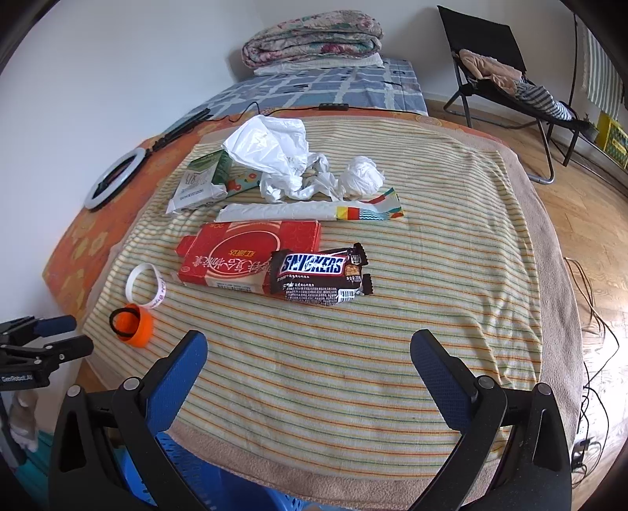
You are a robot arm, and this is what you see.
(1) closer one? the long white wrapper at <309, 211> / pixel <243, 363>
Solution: Pixel <243, 363>
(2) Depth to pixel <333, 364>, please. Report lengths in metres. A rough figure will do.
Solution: 0.17 m
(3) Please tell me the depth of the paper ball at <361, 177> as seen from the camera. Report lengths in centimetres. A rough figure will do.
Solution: 24 cm
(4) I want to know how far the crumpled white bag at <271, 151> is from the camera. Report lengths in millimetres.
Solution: 232 mm
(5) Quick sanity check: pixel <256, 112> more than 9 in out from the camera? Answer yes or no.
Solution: Yes
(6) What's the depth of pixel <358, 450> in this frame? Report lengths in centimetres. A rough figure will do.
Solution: 13 cm
